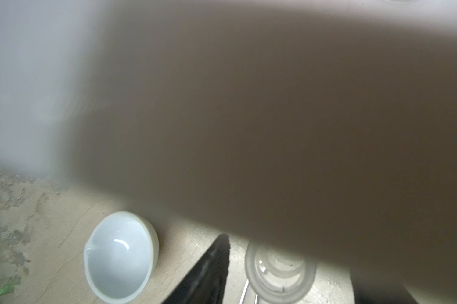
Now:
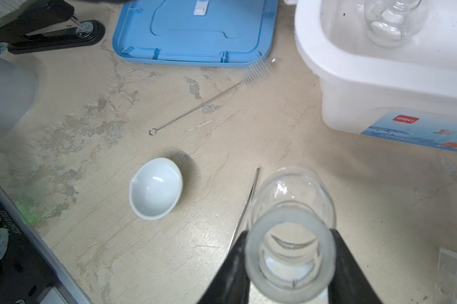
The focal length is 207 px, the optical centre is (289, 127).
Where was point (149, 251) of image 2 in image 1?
out of view
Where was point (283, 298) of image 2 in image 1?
moved
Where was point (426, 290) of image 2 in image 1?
out of view
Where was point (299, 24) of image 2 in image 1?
moved
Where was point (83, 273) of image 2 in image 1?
out of view
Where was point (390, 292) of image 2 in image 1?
out of view
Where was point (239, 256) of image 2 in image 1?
on the gripper
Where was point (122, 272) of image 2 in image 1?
out of view
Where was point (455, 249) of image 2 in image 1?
out of view
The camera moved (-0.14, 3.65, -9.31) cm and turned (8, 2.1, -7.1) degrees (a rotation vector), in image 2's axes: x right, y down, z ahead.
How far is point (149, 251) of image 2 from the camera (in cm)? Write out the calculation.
Match in image 1: out of view, so can't triangulate
Depth ≈ 24.5 cm
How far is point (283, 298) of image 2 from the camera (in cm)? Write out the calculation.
Match in image 1: it moved, so can't triangulate
Depth ≈ 7.6 cm
